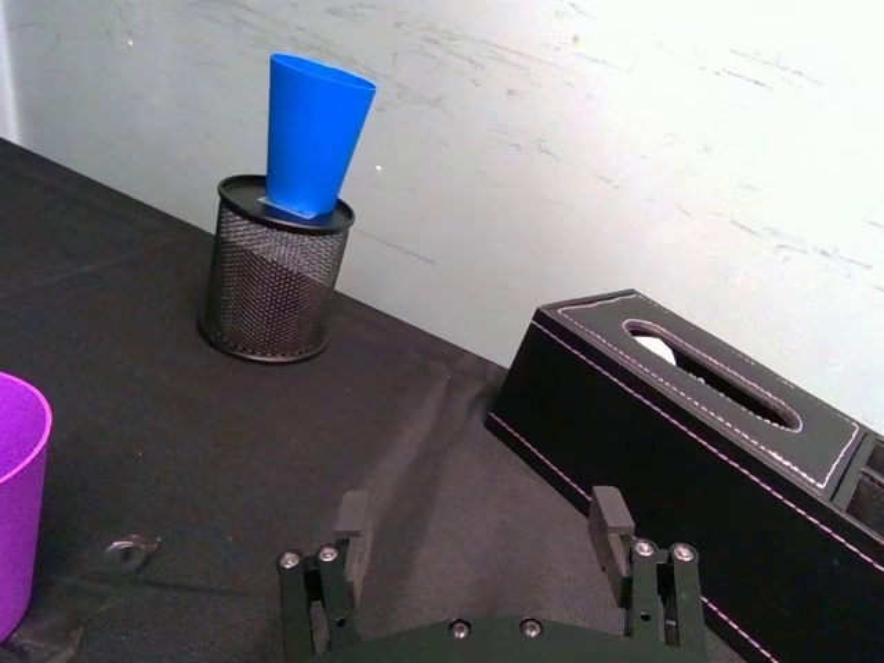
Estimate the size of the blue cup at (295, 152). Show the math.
Real span ≈ 9.6 cm
Opposite edges: (277, 205), (326, 64)
Span in pixels = √((326 - 277)² + (205 - 64)²) = 149 px
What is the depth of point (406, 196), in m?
0.69
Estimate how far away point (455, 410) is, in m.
0.37
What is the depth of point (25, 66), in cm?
83.7
